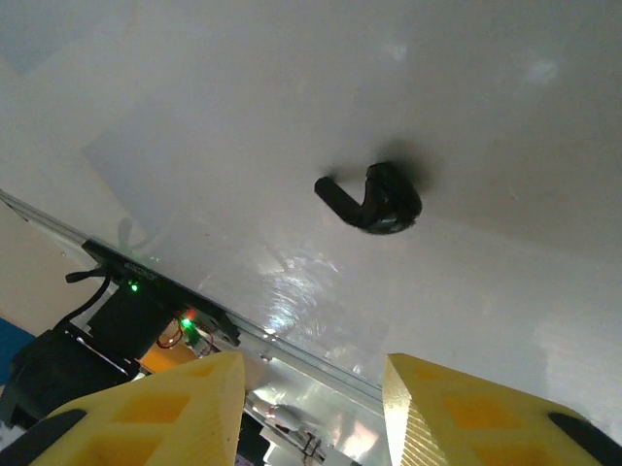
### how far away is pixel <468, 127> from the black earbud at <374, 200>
About 0.026 metres apart.

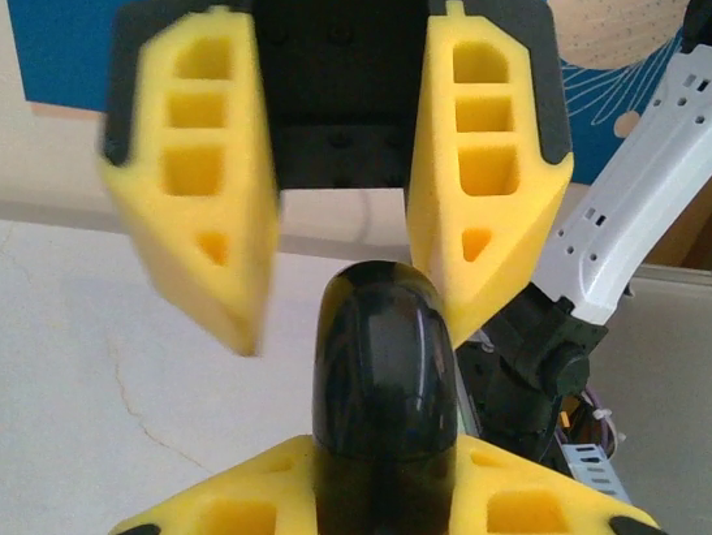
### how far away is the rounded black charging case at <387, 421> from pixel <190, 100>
About 0.069 metres apart.

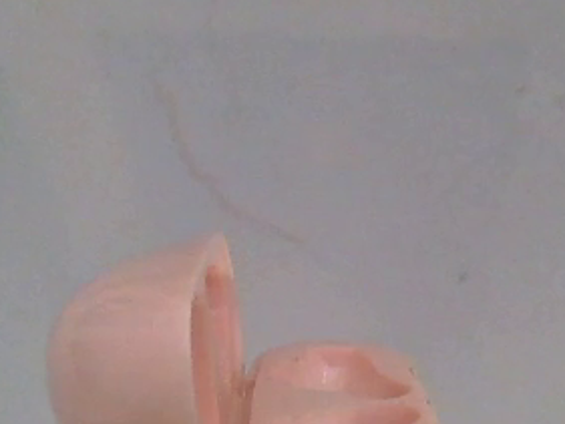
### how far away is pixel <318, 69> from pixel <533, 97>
About 0.131 metres apart.

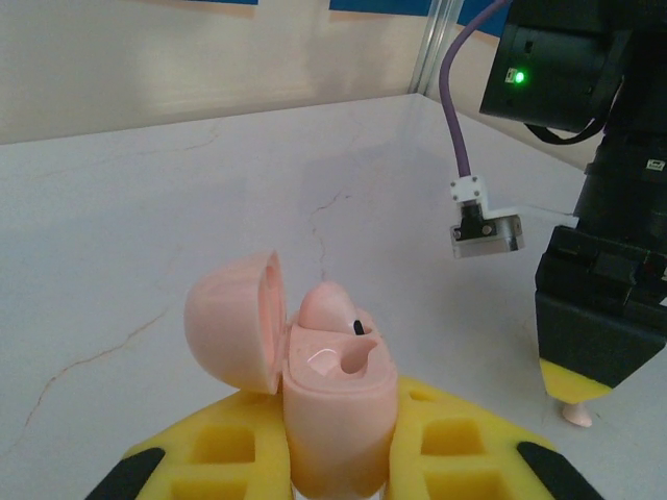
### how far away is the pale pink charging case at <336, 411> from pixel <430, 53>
About 0.854 metres apart.

